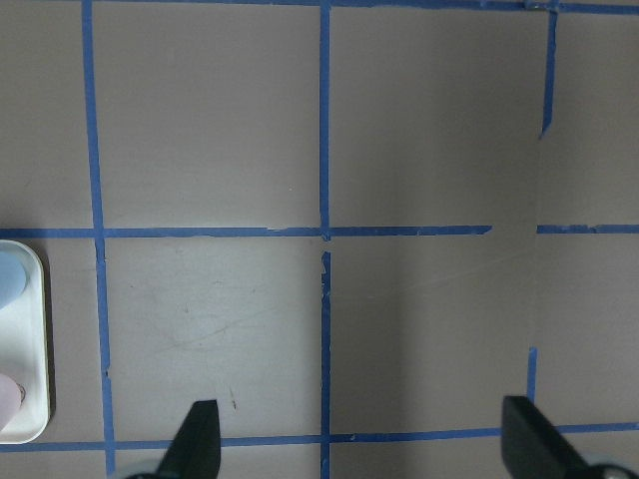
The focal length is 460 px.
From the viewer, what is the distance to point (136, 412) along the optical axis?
1.677ft

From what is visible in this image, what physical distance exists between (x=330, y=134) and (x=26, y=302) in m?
0.367

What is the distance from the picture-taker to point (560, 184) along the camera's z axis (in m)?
0.516

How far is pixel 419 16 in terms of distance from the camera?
0.484 metres

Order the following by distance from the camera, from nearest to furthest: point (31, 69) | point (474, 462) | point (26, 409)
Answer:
point (31, 69) < point (26, 409) < point (474, 462)

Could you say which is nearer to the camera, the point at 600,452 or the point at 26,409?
the point at 26,409

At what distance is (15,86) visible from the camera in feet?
1.523

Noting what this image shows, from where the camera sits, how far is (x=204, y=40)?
0.472 m

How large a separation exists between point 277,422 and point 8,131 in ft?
1.374

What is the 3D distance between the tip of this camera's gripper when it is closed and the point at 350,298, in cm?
35.4

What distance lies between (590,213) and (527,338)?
15.9 cm

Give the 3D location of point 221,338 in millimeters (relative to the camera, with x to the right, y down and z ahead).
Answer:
(-111, 107, 508)

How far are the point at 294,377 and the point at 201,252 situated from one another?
173mm

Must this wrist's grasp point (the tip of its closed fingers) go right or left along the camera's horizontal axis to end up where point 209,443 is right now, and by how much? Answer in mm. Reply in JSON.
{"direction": "left", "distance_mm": 45}

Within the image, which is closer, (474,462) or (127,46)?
(127,46)

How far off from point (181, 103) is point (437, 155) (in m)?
0.276

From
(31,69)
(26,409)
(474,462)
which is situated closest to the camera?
(31,69)

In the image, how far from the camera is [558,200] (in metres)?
0.518

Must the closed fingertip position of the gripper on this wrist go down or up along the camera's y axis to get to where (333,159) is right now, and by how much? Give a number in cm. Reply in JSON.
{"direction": "up", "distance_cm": 14.5}

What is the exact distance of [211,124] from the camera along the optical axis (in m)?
0.482

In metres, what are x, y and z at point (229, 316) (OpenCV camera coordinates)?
(-0.102, 0.083, 0.506)

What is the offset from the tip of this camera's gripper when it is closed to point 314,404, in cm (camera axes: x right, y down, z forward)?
(-2.2, 12.8, 36.4)

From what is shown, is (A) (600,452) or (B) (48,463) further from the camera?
(A) (600,452)

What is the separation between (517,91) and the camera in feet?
1.641

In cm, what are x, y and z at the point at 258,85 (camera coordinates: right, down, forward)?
(-6.7, -16.2, 48.0)

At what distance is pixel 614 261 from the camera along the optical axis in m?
0.531

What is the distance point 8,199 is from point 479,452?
23.30 inches
